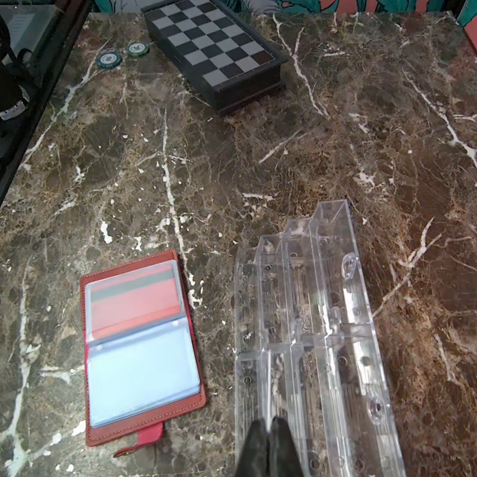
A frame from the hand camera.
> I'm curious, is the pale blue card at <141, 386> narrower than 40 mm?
no
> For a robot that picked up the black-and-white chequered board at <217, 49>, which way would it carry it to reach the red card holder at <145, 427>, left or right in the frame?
left
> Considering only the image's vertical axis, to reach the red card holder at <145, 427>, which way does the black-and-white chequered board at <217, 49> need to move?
down
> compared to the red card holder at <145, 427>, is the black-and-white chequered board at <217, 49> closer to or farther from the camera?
farther
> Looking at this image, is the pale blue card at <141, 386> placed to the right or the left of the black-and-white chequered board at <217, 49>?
left
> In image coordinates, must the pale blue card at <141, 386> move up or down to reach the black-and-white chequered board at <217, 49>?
up
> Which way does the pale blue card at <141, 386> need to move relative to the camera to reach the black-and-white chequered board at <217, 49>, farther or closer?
farther
